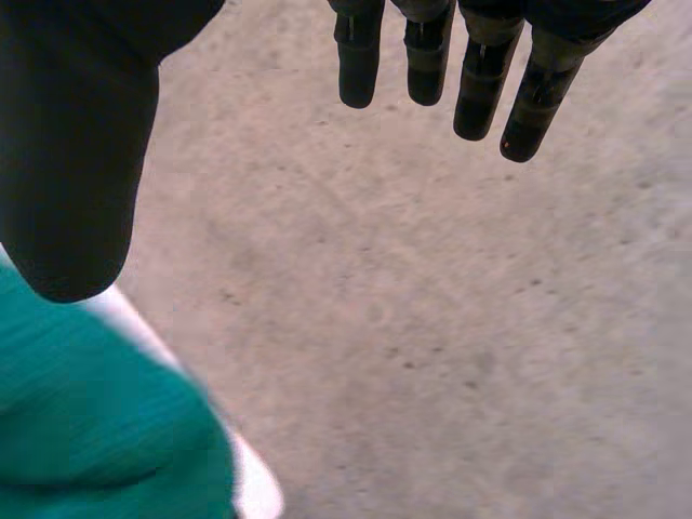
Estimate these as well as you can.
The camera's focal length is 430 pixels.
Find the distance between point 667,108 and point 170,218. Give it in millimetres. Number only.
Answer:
660
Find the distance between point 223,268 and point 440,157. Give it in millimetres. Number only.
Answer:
325
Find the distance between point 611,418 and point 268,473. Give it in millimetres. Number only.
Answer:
392
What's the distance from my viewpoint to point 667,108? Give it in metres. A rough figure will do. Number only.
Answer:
0.51
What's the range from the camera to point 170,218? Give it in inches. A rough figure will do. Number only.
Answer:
24
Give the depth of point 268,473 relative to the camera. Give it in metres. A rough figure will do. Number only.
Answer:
0.51
